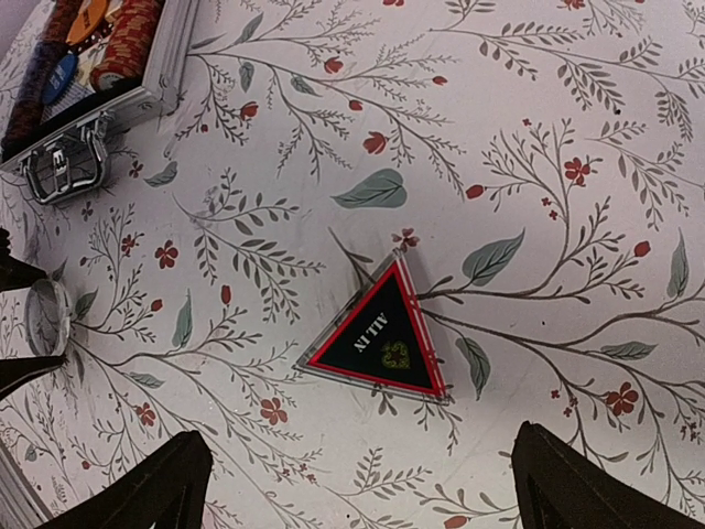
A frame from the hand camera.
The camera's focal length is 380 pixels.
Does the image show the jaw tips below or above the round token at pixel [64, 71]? below
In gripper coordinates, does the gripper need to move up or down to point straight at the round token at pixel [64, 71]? up
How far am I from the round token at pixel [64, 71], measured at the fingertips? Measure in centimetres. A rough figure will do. 34 cm
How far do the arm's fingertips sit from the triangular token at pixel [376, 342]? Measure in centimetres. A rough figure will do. 7 cm
